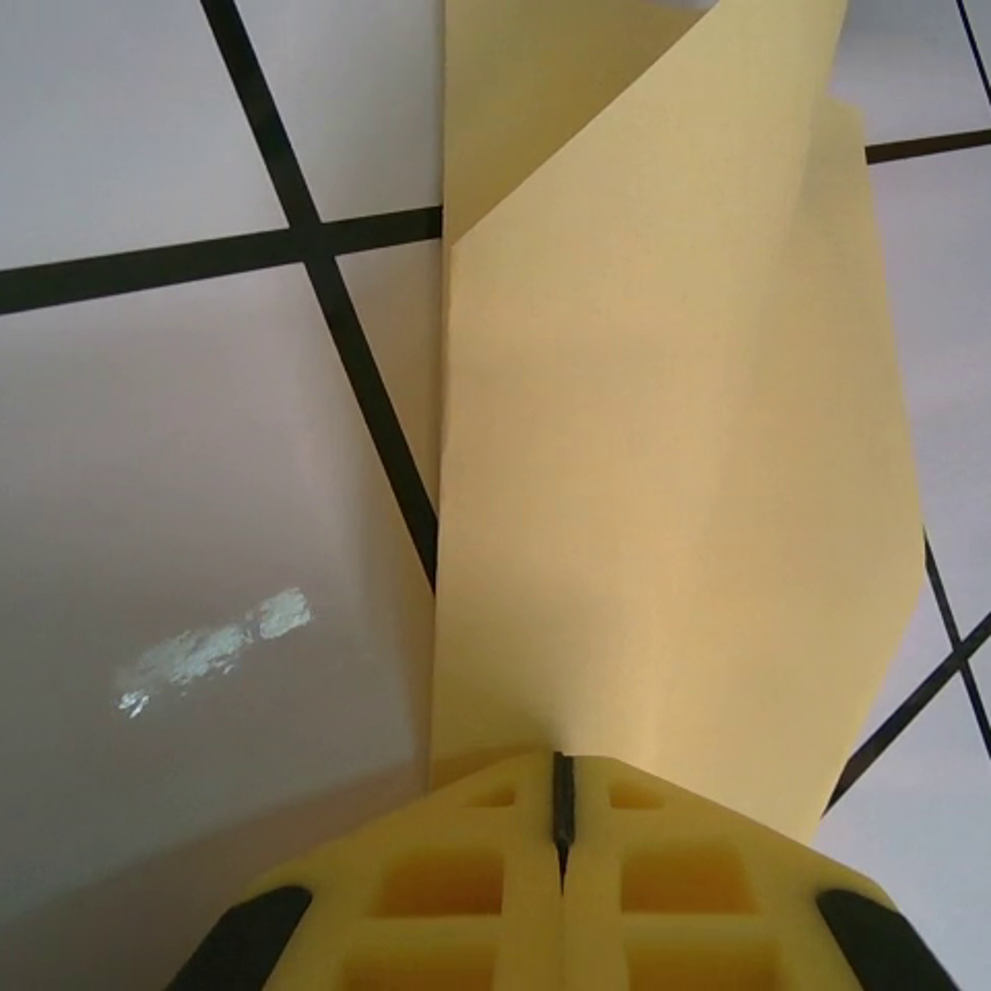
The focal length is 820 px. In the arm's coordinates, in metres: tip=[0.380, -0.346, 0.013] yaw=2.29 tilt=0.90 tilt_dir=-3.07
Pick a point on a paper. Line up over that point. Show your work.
Paper: pixel (682, 521)
Going straight down, the gripper lands at: (532, 792)
Offset right in the picture ≈ 0.021 m
Offset up in the picture ≈ 0.035 m
Picture right, in the arm's axes = (cos(yaw), sin(yaw)) = (cos(2.29), sin(2.29)) = (-0.659, 0.752)
Picture up, in the arm's axes = (-sin(yaw), cos(yaw)) = (-0.752, -0.659)
Move = offset right × picture right + offset up × picture up = 0.021 × (-0.659, 0.752) + 0.035 × (-0.752, -0.659) = (-0.040, -0.007) m
New position = tip + move = (0.380, -0.346) + (-0.040, -0.007) = (0.340, -0.353) m
Length of the move = √((-0.040)² + (-0.007)²) = 0.041 m
Lined up before the move (within 0.02 m)? 0.041 ≥ 0.02, so no
